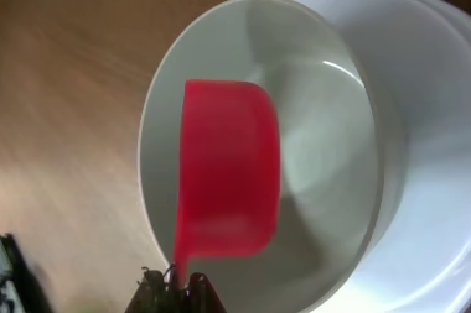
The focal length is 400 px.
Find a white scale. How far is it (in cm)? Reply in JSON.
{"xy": [429, 53], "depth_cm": 14.0}
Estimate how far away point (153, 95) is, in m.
0.192
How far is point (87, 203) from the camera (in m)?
0.435
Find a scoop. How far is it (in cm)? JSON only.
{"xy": [228, 194], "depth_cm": 10.6}
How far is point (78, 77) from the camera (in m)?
0.456
